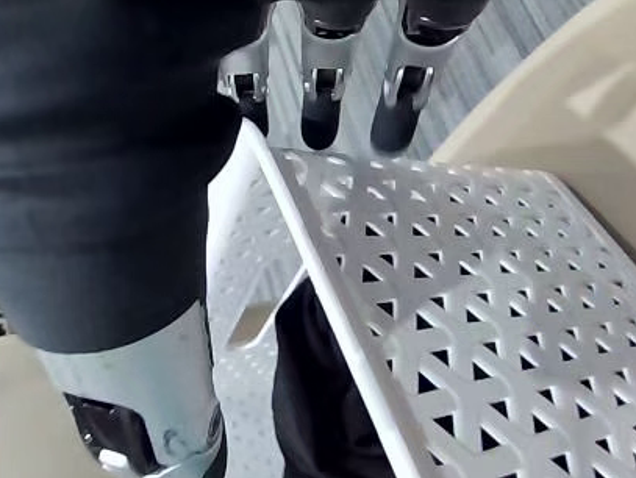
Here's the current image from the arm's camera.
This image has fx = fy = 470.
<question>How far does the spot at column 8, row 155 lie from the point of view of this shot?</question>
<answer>about 4.6 cm</answer>
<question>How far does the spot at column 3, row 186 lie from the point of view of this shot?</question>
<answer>about 4.8 cm</answer>
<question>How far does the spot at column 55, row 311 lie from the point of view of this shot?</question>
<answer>about 5.7 cm</answer>
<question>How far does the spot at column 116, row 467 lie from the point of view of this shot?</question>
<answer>about 7.5 cm</answer>
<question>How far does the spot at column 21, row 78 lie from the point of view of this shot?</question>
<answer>about 4.2 cm</answer>
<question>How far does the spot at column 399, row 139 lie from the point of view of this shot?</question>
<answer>about 17.9 cm</answer>
